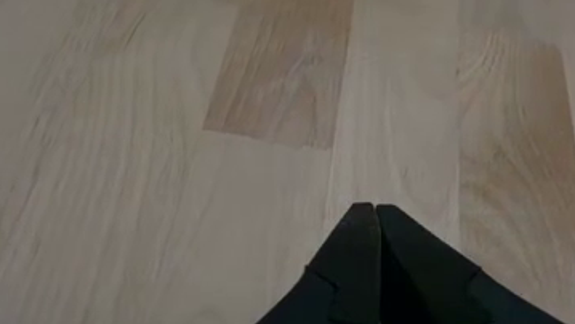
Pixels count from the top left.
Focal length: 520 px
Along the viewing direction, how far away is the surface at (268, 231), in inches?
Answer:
6.2 inches.
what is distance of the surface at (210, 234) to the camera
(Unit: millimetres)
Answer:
155 millimetres.
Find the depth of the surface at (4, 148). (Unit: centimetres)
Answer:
16.5 centimetres.
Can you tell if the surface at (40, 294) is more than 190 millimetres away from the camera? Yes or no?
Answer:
No.
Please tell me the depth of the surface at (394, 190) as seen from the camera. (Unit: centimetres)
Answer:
16.5 centimetres.
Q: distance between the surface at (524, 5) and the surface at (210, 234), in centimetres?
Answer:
16.1 centimetres.
